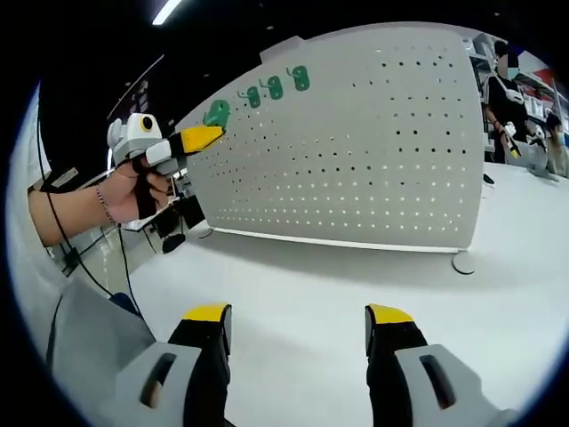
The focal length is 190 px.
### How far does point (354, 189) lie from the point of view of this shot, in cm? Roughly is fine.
about 30 centimetres

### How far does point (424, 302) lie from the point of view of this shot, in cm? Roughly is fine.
about 20 centimetres

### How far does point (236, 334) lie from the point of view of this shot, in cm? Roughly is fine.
about 23 centimetres

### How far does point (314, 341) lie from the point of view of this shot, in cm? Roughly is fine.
about 20 centimetres

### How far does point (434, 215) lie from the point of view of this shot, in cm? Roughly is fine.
about 24 centimetres

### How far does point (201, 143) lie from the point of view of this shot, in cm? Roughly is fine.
about 18 centimetres

